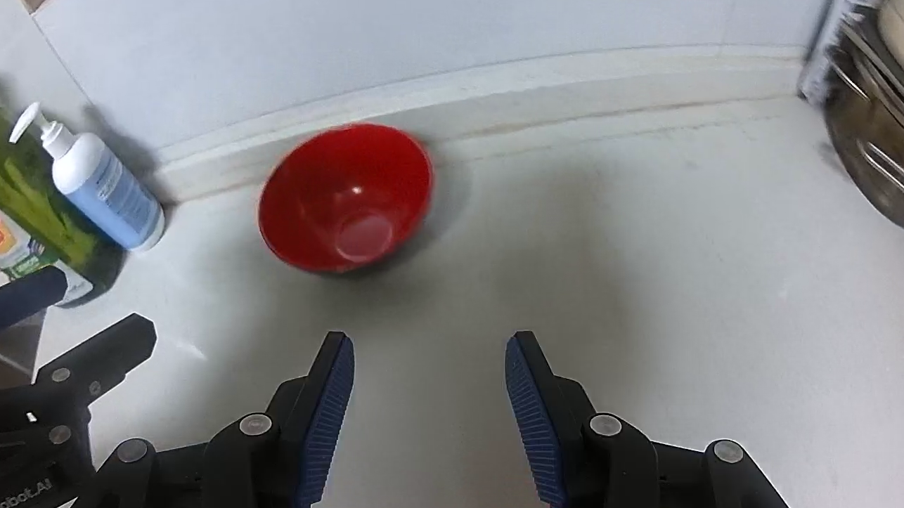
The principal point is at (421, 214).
(1) Where would the white-blue pump bottle be in the camera's coordinate system (x right, y down, z forward)? Give x, y, z in inches.
Solution: -10.9, -1.7, 10.7
